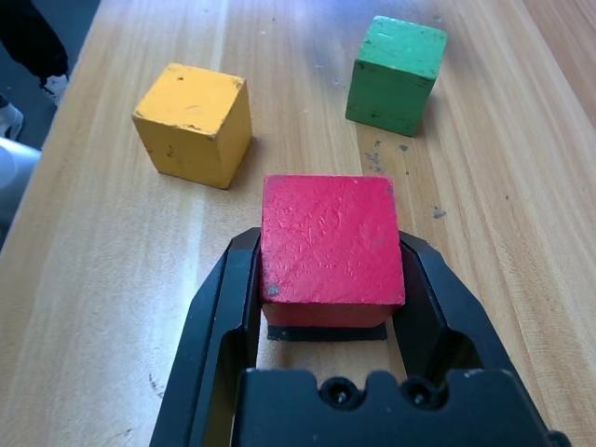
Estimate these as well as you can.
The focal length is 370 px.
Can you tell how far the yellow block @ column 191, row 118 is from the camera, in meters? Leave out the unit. 0.164
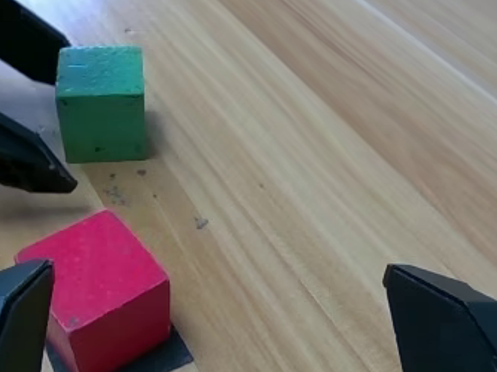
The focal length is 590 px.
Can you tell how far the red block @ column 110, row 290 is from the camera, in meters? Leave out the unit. 0.201
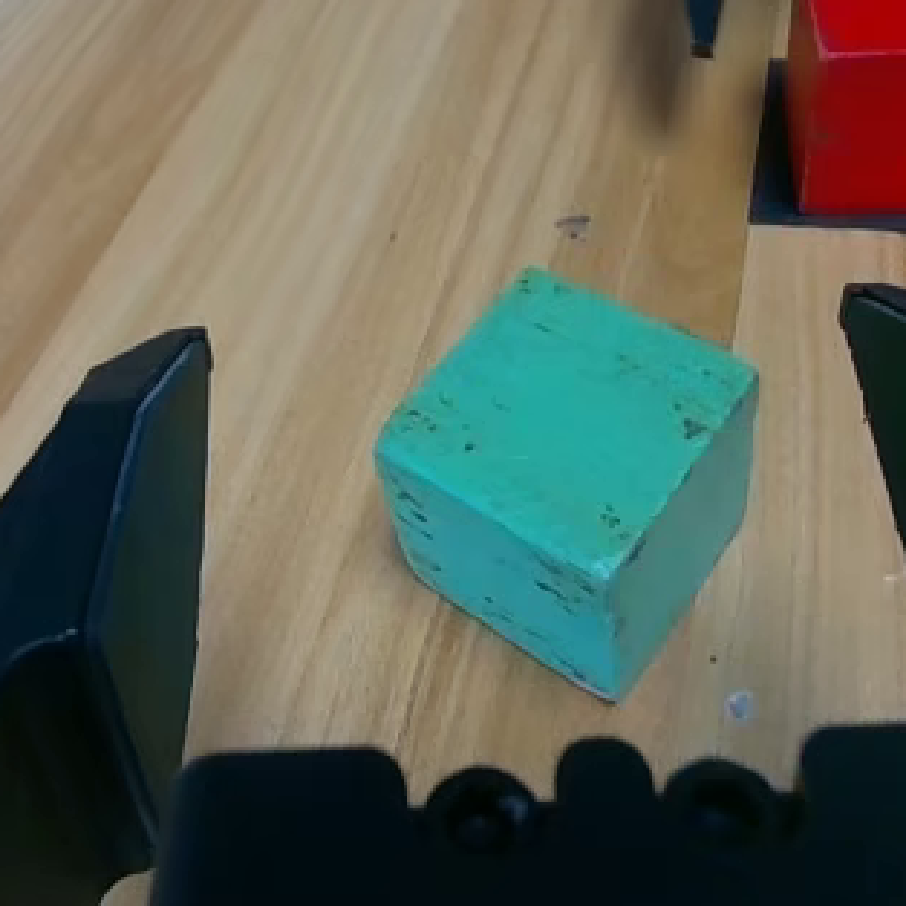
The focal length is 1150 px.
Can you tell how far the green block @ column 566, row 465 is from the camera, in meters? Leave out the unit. 0.162
